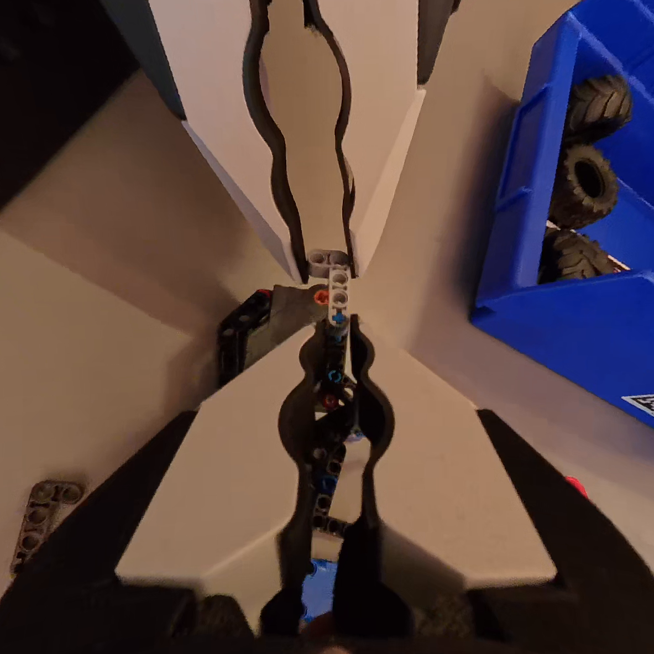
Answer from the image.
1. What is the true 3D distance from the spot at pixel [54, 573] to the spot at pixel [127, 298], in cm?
It comes to 14.0 centimeters.
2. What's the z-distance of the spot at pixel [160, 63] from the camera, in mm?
About 124 millimeters from the camera.
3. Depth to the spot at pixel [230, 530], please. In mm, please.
I'd estimate 67 millimeters.
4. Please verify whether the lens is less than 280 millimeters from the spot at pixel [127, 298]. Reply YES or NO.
YES.
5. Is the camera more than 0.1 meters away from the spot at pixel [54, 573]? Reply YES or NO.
NO.
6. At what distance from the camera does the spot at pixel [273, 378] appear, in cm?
The depth is 10.4 centimeters.
